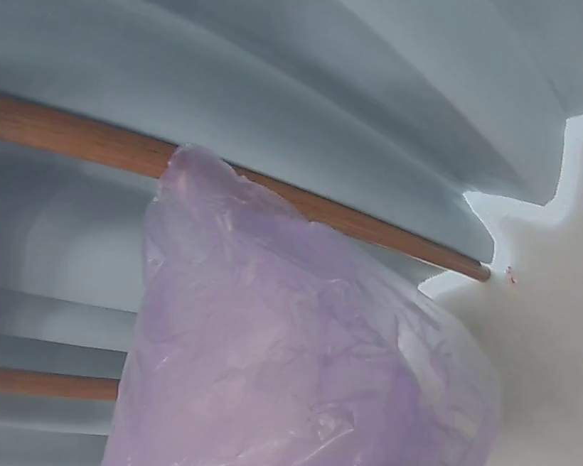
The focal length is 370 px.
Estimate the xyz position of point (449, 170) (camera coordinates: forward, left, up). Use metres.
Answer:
(0.467, -0.207, 0.090)

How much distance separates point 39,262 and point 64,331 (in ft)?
0.291

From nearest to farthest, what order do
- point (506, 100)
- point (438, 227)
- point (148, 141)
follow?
point (148, 141), point (506, 100), point (438, 227)

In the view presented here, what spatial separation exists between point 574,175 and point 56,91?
2.007 ft

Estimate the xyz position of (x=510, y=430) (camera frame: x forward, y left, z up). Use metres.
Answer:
(0.417, -0.309, -0.279)

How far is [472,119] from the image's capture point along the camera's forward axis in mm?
335

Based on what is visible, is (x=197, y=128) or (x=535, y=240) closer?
(x=197, y=128)

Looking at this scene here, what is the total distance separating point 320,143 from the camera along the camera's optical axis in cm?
35.7

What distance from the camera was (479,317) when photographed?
0.520 meters

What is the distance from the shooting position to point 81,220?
35.4cm

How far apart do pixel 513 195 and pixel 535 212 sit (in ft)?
0.225

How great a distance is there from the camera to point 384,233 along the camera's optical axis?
390mm

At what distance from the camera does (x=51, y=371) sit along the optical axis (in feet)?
1.280

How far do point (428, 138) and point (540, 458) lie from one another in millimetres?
455

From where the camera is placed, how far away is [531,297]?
1.502 ft

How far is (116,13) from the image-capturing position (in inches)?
10.19

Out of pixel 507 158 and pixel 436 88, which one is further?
pixel 507 158

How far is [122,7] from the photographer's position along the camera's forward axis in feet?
0.859

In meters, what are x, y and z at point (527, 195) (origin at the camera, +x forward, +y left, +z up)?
(0.442, -0.317, 0.062)

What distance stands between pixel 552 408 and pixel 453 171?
357mm

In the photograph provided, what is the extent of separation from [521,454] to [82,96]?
24.90 inches

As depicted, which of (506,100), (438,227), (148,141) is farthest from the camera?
(438,227)

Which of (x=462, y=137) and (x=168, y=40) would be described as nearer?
(x=168, y=40)
